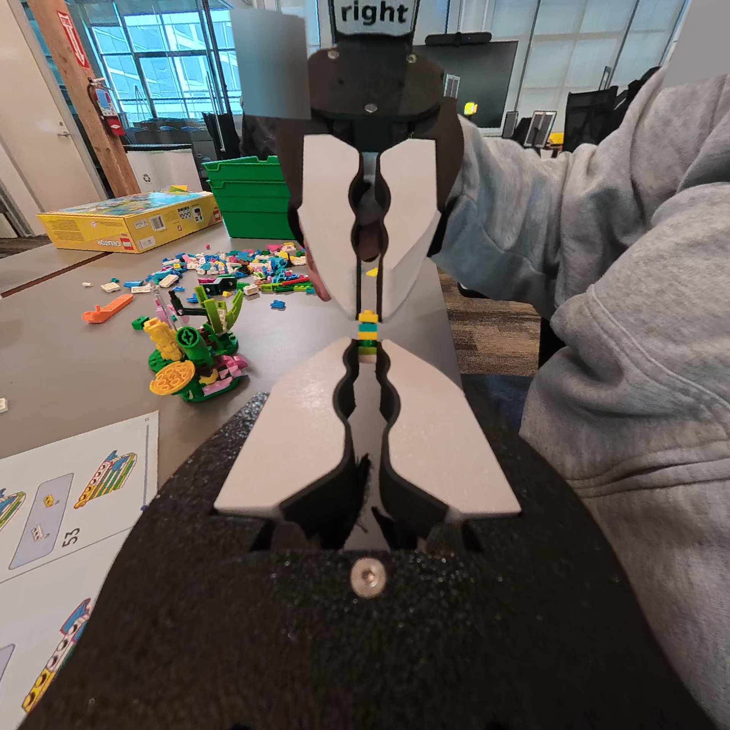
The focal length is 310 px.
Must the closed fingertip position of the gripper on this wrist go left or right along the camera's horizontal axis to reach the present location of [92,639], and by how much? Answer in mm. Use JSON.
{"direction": "left", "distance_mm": 41}

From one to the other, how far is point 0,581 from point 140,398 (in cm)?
12.9

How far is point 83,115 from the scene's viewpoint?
264.4 cm

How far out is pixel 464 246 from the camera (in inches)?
10.49

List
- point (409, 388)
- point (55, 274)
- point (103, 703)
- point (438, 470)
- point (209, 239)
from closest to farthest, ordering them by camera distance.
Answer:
point (103, 703) < point (438, 470) < point (409, 388) < point (55, 274) < point (209, 239)

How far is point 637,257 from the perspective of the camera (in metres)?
0.174

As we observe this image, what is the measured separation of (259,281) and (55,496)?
320mm

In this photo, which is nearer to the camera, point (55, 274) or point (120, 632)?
point (120, 632)

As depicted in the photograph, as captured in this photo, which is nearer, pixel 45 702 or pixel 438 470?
pixel 45 702

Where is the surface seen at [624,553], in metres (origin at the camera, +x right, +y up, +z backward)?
(0.138, -0.100, -0.162)

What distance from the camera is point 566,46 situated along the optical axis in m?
4.849

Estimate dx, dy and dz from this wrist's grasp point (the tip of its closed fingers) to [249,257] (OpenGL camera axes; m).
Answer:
(-0.192, 0.169, -0.367)

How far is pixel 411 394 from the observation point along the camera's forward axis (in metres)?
0.095

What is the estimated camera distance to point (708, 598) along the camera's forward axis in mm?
123

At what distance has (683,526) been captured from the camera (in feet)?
0.448

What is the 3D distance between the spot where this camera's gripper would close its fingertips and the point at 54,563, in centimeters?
18.7

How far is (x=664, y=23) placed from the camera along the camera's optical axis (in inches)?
181.36

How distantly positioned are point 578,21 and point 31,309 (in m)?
7.660

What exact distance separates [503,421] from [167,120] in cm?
642.7

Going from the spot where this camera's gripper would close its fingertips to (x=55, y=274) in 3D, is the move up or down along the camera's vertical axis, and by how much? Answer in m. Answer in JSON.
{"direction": "up", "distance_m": 0.132}

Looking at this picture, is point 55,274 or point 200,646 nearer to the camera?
point 200,646

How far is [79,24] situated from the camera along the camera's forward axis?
3.952 m

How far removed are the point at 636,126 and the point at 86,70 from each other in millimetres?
4096

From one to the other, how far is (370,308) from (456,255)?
0.124m

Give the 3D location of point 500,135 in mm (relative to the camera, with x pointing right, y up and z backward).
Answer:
(2084, 3538, -4723)

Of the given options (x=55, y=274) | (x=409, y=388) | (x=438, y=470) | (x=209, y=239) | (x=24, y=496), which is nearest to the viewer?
(x=438, y=470)

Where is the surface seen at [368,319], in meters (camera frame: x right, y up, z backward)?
(0.002, 0.019, -0.129)
